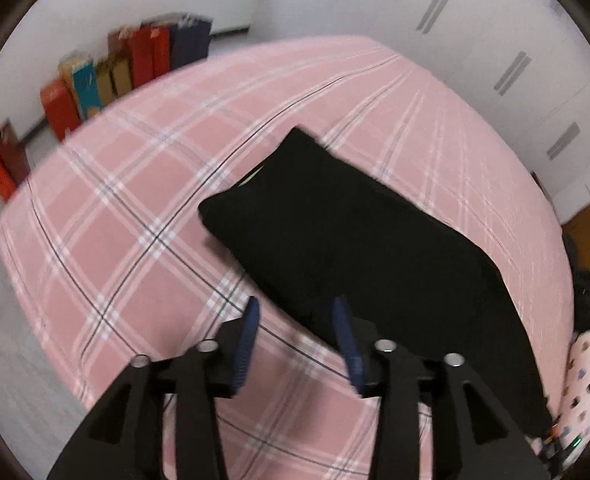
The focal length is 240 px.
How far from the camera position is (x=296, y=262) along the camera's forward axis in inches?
7.88

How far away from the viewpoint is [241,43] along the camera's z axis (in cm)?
156.6

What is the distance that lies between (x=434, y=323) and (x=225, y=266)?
0.747 feet

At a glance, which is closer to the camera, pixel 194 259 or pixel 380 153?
pixel 194 259

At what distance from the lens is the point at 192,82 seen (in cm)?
30.1

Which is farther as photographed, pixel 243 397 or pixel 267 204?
pixel 267 204

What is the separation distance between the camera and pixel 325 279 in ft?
0.67

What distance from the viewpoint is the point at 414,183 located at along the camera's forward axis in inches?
12.92

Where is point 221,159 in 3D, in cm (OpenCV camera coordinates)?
(-8.2, -8.9, 24.5)

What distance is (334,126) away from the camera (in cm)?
33.1

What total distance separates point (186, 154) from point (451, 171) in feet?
1.54

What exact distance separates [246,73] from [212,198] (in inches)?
11.78

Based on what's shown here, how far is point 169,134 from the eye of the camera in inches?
9.54

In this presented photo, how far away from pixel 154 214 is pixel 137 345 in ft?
0.40

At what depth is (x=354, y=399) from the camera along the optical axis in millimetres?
174

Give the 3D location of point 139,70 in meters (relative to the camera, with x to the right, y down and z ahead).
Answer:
(-0.891, -0.963, 0.864)

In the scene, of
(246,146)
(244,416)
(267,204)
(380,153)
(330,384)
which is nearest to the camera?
(244,416)

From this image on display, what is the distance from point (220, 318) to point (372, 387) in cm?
14.3

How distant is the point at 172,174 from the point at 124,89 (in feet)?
4.33

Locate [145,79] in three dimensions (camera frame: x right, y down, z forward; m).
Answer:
(-0.875, -0.936, 0.943)

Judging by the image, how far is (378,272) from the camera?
8.83 inches

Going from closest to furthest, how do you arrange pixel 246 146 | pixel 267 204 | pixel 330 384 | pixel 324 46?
pixel 330 384
pixel 267 204
pixel 246 146
pixel 324 46

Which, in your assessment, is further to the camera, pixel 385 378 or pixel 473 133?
pixel 473 133
